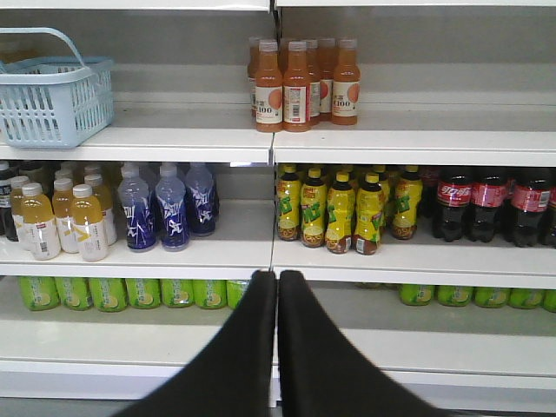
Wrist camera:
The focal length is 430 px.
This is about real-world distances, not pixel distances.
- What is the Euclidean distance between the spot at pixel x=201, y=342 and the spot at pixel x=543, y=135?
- 96.5 centimetres
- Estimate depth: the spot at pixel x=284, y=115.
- 99.5 centimetres
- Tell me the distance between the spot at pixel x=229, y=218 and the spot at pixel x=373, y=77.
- 56.1 centimetres
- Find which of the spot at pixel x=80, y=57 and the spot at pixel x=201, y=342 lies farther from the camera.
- The spot at pixel x=201, y=342
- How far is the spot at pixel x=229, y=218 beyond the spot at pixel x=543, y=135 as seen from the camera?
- 29.0 centimetres
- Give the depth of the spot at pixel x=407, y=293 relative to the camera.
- 124.7 centimetres
